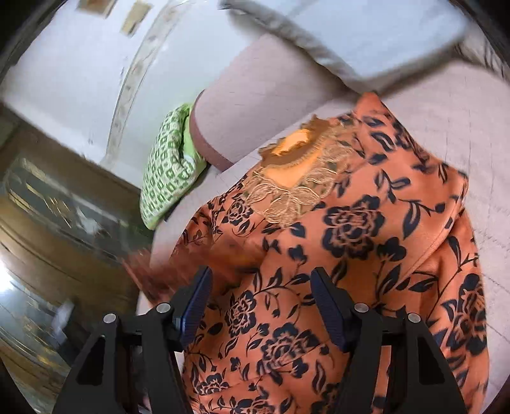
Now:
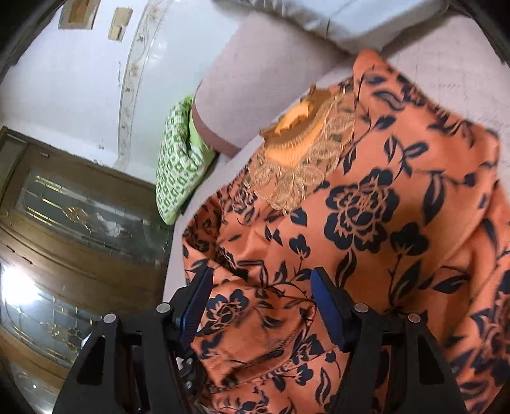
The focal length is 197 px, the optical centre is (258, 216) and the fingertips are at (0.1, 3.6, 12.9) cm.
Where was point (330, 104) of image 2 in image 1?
[328, 135]
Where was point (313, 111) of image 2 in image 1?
[312, 139]
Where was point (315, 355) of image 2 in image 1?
[310, 348]
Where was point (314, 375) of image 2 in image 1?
[309, 368]
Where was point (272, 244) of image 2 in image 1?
[269, 253]
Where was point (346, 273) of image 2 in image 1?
[339, 276]
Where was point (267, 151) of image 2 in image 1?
[265, 170]
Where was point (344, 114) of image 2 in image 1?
[341, 146]
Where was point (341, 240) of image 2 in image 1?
[336, 250]
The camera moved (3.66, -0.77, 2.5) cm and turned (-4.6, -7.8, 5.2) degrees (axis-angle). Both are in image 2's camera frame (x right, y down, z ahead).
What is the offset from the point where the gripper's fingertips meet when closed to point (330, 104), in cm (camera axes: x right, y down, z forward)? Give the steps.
In image 1: (328, 135)
Lens distortion: too large to triangulate
Depth by eye ≈ 23.3 cm
Right of the camera ≈ 10.3 cm
Down from the camera ≈ -15.9 cm
Offset = (right, down, depth) - fingertips = (10.3, -15.9, 23.3) - (0.1, 3.6, 12.9) = (10.2, -19.5, 10.4) cm
If I closed now, would that point be between the fingertips? no
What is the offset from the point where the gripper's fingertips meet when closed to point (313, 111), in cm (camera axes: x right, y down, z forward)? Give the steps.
In image 1: (312, 139)
Lens distortion: too large to triangulate
Depth by eye ≈ 25.9 cm
Right of the camera ≈ 8.4 cm
Down from the camera ≈ -15.8 cm
Offset = (right, down, depth) - fingertips = (8.4, -15.8, 25.9) - (0.1, 3.6, 12.9) = (8.3, -19.4, 13.0) cm
If I closed now, would that point be between the fingertips? no
